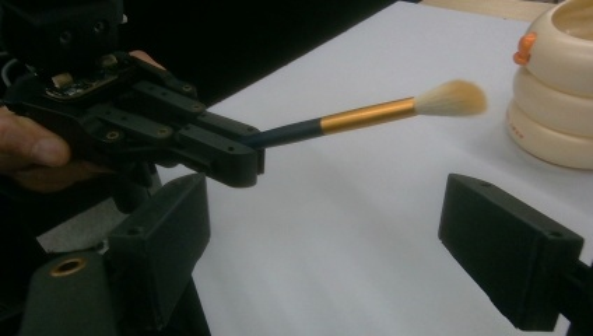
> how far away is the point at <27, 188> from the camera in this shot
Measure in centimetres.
19.2 centimetres.
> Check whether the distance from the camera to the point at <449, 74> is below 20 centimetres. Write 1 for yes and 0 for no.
0
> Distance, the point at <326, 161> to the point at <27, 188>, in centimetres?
24.0 centimetres.
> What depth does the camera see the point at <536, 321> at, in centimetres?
6.9 centimetres.
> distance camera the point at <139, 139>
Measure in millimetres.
152 millimetres.
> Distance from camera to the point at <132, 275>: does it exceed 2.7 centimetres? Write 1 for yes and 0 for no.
1
